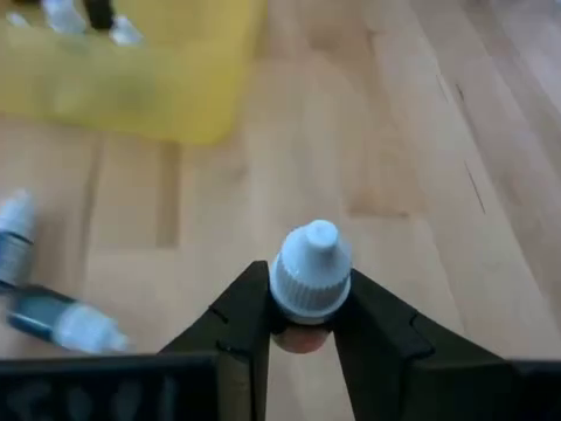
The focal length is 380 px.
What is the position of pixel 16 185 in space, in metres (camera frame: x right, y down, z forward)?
(-0.136, -0.013, 0.190)

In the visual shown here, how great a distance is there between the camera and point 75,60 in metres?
0.168

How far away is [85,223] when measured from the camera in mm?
183

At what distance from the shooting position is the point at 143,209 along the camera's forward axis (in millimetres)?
191

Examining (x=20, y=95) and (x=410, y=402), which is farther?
(x=20, y=95)

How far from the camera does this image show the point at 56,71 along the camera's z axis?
0.581 ft

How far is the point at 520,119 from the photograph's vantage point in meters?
0.250

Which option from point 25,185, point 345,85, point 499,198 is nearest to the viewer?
point 25,185

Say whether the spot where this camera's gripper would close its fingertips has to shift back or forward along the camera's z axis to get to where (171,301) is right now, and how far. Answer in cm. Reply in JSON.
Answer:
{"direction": "forward", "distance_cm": 5.9}

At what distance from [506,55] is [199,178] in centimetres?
24.6

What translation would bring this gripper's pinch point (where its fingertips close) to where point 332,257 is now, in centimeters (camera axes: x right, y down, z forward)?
(0.3, -1.0, -3.2)

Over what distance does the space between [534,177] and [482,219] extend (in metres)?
0.051

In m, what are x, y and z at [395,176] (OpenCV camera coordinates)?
(0.065, -0.020, 0.217)

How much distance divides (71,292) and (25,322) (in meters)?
0.024

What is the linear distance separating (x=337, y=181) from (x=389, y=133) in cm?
5.2

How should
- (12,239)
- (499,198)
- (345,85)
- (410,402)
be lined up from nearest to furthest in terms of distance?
1. (410,402)
2. (12,239)
3. (499,198)
4. (345,85)

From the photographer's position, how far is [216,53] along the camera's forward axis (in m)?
0.255

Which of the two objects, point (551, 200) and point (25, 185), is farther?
point (551, 200)

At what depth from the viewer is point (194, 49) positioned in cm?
25.5

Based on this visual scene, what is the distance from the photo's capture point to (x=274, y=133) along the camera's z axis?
224mm

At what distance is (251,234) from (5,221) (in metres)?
0.110

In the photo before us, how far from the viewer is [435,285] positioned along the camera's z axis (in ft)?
0.607

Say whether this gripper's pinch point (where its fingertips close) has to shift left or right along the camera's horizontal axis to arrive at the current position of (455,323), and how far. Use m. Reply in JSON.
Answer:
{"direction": "right", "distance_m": 0.074}

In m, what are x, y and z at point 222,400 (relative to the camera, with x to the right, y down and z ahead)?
(-0.006, 0.021, 0.041)

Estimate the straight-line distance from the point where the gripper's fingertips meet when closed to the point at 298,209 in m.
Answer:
0.092

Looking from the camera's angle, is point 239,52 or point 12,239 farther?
point 239,52
